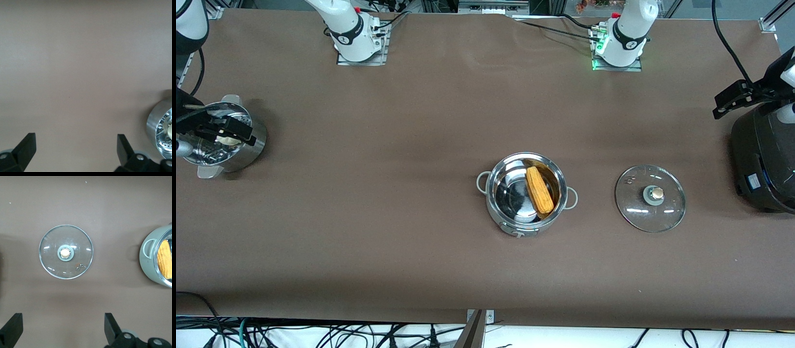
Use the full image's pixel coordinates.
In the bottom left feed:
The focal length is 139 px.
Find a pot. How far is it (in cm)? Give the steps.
Location: (148, 262)
Edges: (162, 226), (162, 285)
Size in the image = 285 - 226 = 59 px
Actual size: about 22.0 cm
Depth = focal length * actual size / size in the image = 139 * 22.0 / 59 = 51.8 cm
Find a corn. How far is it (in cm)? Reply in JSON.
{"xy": [165, 259], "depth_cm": 51.8}
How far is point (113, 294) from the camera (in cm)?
62.6
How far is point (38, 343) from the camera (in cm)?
66.2
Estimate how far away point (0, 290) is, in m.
0.642
